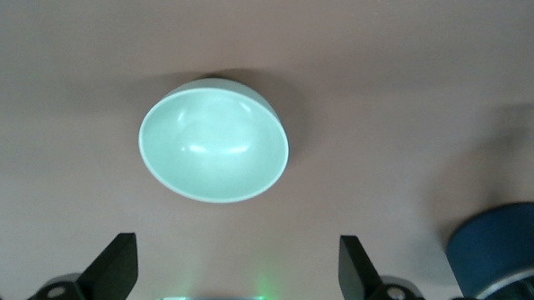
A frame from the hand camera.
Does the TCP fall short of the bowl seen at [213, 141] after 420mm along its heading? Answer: no
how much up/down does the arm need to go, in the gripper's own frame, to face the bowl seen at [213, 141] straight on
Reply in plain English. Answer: That's 10mm up, gripper frame.
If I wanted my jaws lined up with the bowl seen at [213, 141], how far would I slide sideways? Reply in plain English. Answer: Around 41mm left.
